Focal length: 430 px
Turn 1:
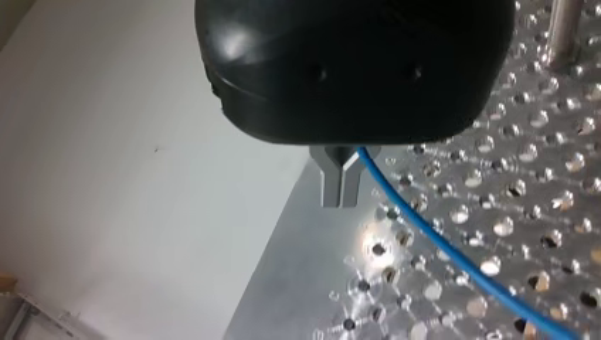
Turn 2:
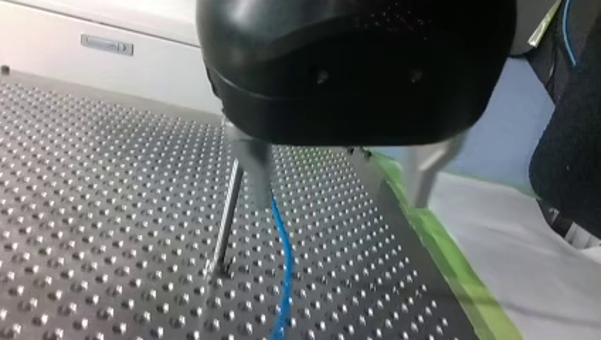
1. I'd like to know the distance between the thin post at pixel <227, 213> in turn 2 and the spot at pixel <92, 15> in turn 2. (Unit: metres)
0.94 metres.
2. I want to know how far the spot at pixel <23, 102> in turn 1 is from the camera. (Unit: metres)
1.72 metres.
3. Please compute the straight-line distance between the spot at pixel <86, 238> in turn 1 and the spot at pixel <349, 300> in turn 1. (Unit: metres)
1.27 metres.
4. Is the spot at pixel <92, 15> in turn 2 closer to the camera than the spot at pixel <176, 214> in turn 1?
Yes.
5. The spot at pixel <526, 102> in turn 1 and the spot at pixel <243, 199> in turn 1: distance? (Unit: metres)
0.96 metres.
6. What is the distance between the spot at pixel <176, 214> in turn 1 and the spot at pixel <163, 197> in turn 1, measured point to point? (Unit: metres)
0.08 metres.
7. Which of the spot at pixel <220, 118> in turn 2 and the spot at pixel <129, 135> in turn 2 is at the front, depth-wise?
The spot at pixel <129, 135> in turn 2.
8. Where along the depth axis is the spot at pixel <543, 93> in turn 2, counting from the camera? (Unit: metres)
1.05 metres.
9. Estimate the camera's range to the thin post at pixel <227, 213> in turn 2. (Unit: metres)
0.29 metres.
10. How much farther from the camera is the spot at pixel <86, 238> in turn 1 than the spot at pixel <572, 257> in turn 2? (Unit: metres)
0.70 metres.
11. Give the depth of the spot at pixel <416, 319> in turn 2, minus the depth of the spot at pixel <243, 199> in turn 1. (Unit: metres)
-0.82 metres.
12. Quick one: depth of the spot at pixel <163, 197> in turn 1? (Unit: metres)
1.24 metres.
